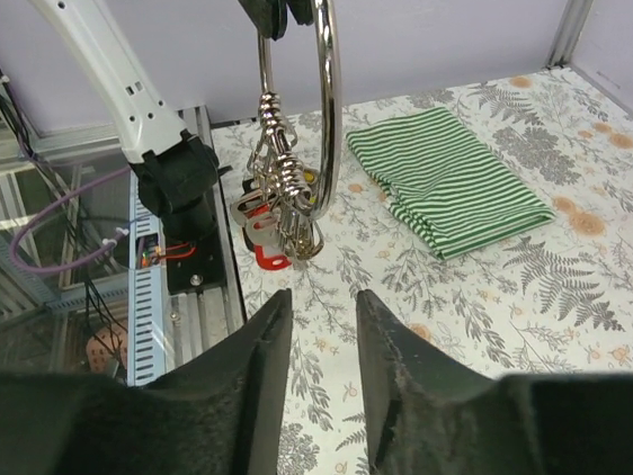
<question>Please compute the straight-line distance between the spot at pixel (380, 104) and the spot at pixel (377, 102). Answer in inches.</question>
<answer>Roughly 0.2 inches.</answer>
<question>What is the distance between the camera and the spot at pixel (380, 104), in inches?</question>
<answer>It's roughly 30.9 inches from the lens.</answer>
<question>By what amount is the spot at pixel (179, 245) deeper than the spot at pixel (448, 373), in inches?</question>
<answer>I'd say 19.4 inches.</answer>
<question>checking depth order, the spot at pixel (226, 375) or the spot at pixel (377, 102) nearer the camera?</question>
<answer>The spot at pixel (226, 375) is nearer the lens.</answer>
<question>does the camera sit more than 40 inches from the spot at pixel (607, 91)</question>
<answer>No</answer>
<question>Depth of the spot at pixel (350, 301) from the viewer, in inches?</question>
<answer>Its depth is about 20.4 inches.</answer>
